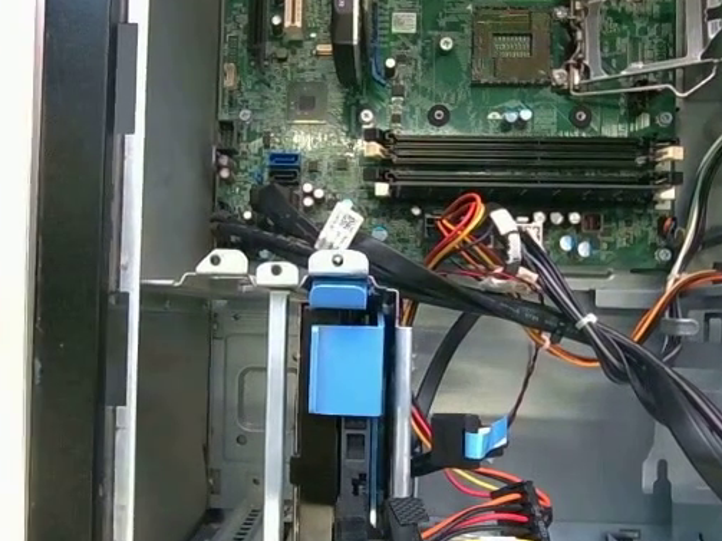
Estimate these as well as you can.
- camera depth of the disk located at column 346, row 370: 163 mm
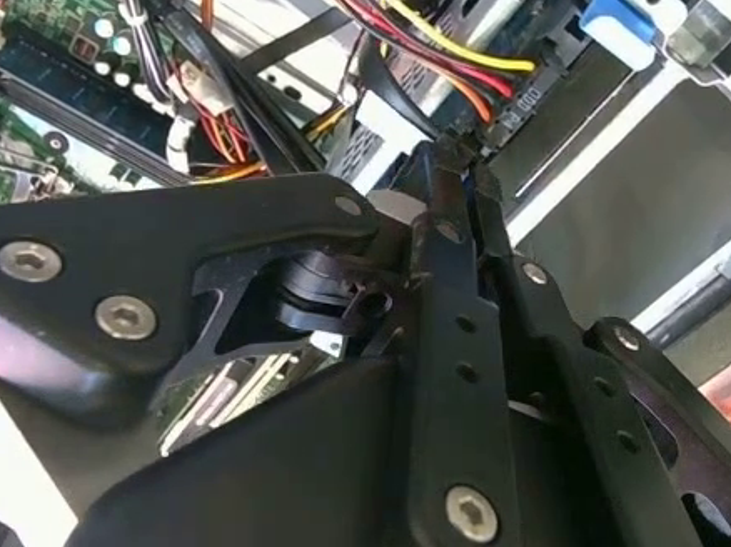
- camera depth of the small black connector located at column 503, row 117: 145 mm
